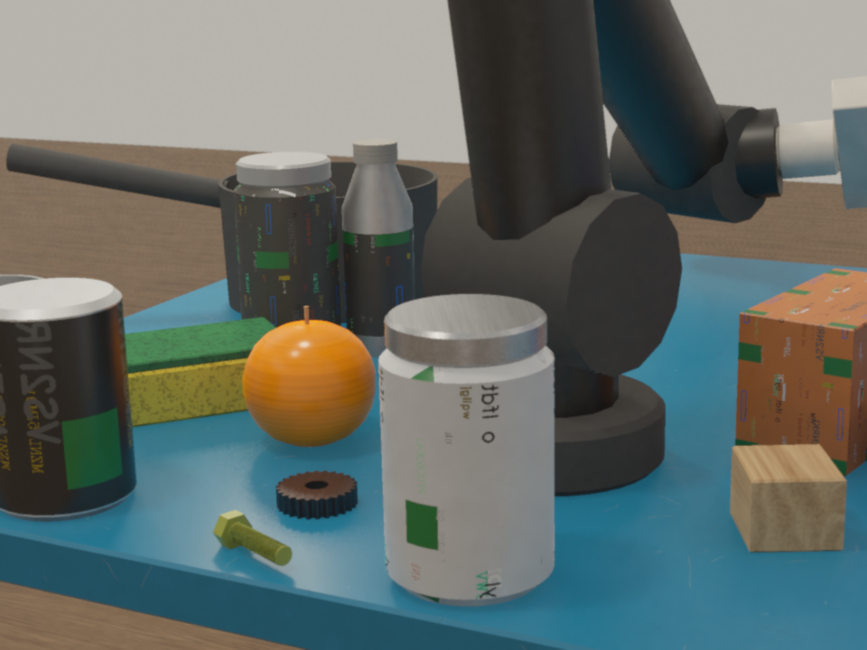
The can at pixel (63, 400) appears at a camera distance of 729 mm.
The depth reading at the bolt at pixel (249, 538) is 694 mm.
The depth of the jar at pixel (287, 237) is 970 mm.
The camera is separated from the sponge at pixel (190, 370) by 888 mm.
